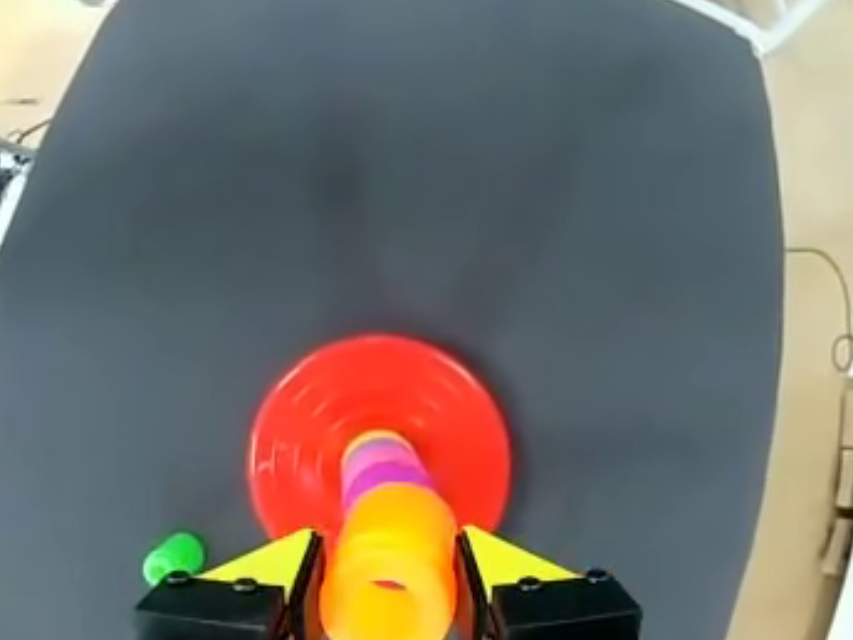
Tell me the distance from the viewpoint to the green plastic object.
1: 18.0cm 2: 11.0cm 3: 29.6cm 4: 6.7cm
3: 29.6cm
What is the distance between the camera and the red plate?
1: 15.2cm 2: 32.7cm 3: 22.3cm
2: 32.7cm
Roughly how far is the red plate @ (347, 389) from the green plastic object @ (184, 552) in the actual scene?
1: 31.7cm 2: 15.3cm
2: 15.3cm
